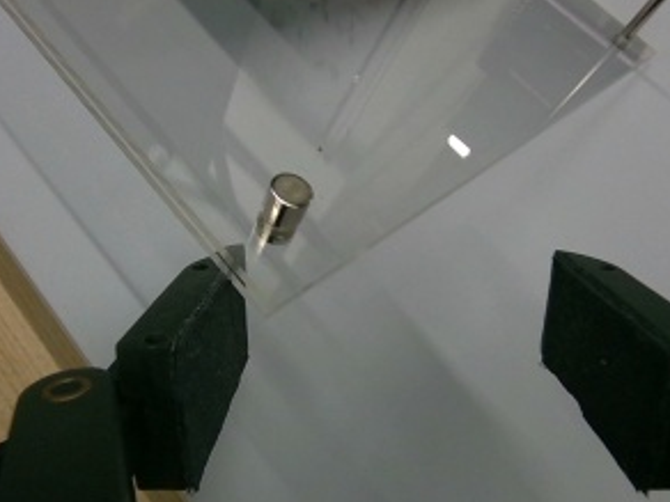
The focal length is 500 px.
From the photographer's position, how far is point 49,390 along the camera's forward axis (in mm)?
63

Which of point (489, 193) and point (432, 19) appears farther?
point (432, 19)

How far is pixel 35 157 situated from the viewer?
136 mm

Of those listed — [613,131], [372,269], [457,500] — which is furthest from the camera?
[613,131]

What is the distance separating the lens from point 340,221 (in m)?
0.15

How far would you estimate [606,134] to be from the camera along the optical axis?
194 mm

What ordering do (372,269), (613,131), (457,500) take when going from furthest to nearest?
1. (613,131)
2. (372,269)
3. (457,500)

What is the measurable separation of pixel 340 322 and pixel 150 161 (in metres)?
0.07

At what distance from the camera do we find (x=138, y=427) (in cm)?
6.7

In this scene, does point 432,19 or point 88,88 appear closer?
point 88,88

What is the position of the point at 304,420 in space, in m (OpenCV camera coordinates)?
(-0.007, 0.039, 0.115)

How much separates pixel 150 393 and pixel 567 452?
0.11 metres

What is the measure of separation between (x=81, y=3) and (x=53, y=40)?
19 millimetres

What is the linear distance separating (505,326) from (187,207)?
9.5 centimetres

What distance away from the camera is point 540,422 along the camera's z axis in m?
0.13

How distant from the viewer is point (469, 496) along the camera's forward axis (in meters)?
0.12

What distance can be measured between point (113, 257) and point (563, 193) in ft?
0.47

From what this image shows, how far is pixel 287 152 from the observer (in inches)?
6.22

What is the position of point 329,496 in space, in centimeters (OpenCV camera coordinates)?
(-0.1, 5.4, 10.9)

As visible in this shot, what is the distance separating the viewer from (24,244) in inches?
4.91

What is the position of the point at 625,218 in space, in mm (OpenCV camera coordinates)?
(103, -11, 172)

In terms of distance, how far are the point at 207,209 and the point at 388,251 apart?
5.1cm
